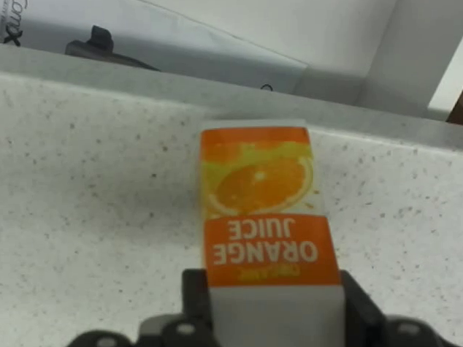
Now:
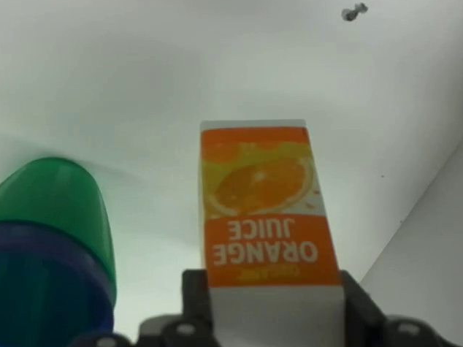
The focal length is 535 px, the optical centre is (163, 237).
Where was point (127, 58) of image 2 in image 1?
out of view
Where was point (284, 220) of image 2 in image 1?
moved
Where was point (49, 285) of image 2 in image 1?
out of view
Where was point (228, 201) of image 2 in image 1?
moved
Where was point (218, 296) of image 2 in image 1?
on the gripper
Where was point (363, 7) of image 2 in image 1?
out of view
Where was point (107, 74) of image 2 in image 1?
out of view
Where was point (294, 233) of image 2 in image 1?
moved
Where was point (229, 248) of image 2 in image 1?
moved
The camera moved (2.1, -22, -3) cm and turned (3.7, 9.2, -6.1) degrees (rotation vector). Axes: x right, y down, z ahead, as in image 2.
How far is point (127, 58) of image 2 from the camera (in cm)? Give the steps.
Match in image 1: out of view, so can't triangulate
Depth ~ 25.1 cm
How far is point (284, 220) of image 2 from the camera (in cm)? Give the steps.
Match in image 1: it moved, so can't triangulate
Depth ~ 17.0 cm
